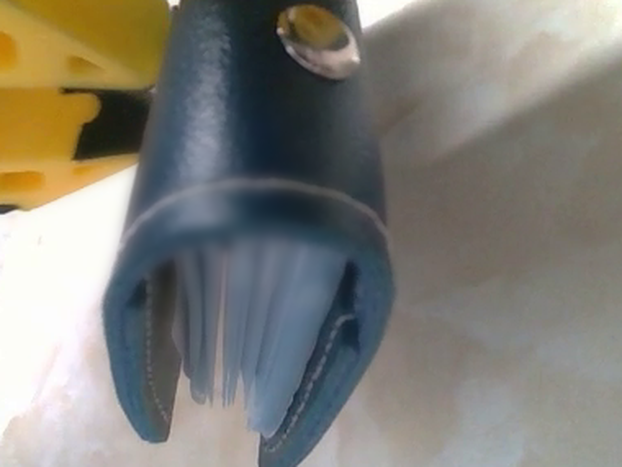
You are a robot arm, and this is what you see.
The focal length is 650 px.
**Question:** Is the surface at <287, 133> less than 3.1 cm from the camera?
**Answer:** No

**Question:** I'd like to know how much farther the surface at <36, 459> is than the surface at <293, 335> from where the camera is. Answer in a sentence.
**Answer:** From the camera, the surface at <36, 459> is more distant than the surface at <293, 335> by 15.6 cm.

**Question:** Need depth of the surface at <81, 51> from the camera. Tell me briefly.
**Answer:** The depth of the surface at <81, 51> is 9.2 cm.

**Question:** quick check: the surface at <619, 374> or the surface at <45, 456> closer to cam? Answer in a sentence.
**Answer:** Looking at the surface at <619, 374> and the surface at <45, 456>, what sits nearer the lens is the surface at <619, 374>.

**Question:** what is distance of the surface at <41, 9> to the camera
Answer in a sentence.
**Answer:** In this image, the depth of the surface at <41, 9> is roughly 8.4 cm.

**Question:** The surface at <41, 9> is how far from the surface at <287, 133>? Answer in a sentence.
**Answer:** The vector from the surface at <287, 133> to the surface at <41, 9> has a length of 5.7 cm.

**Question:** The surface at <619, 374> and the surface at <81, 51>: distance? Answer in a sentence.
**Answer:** The Euclidean distance from the surface at <619, 374> to the surface at <81, 51> measures 8.8 cm.

